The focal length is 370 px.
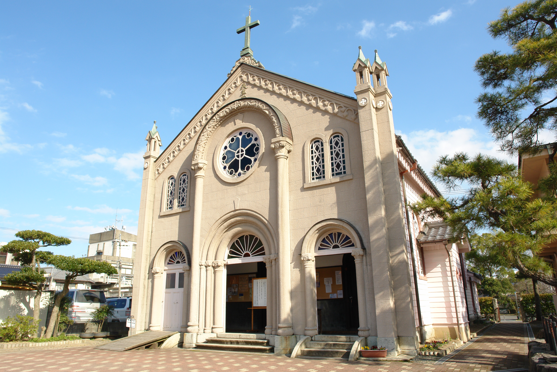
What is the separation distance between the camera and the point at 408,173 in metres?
15.6

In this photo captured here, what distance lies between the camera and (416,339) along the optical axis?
11164 mm

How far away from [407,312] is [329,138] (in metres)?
6.49

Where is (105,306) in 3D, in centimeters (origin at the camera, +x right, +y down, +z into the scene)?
(-886, 615, 1916)

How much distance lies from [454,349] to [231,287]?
10407mm

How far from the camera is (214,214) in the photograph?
1579cm

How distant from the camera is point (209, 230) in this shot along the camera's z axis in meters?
15.6

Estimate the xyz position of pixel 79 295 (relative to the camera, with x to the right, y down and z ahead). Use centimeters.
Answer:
(-1210, 665, 2275)

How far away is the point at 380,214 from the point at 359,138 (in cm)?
293

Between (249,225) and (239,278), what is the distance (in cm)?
491

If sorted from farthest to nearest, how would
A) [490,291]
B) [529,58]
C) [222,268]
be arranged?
[490,291] > [222,268] > [529,58]

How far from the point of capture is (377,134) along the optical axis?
13.0 meters

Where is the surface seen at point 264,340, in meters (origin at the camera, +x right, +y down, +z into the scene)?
(-0.49, 5.33, 12.95)

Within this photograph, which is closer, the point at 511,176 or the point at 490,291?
the point at 511,176

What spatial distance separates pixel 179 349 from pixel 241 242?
15.3 feet

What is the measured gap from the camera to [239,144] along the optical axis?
16375 mm

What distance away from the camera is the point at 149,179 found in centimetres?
1870

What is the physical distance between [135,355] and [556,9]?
15.6m

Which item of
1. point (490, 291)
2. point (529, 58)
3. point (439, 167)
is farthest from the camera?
point (490, 291)

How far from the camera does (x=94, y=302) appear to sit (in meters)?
23.3

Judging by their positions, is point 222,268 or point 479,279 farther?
point 479,279

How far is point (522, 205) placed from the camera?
8242 mm

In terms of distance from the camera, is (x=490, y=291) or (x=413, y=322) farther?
(x=490, y=291)
